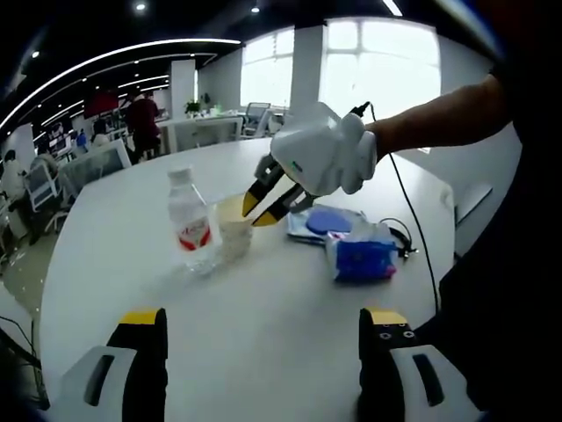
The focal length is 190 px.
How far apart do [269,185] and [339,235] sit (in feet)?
0.590

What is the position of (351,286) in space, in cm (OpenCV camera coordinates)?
(13.6, 10.9, 29.1)

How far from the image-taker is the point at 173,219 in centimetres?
23.2

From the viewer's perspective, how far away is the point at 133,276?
284mm

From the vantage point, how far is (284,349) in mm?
212

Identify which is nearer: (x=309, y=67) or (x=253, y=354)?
(x=253, y=354)

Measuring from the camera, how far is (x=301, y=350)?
210mm

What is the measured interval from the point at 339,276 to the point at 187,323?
0.259m

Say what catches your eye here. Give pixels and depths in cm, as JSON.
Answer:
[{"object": "white table", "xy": [263, 309], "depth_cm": 26.1}, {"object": "bottle", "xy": [191, 222], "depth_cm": 23.5}]

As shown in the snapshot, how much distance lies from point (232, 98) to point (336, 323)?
18.198 feet

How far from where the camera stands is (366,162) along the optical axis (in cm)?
12.0

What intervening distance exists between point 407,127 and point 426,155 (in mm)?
2265

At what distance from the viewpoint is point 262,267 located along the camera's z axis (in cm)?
32.4

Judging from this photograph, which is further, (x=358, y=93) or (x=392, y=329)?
(x=358, y=93)

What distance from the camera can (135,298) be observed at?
24.8 cm

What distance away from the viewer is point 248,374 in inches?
7.12

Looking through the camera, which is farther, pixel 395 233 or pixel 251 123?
pixel 251 123

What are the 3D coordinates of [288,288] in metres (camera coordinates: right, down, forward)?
(0.024, 0.106, 0.290)
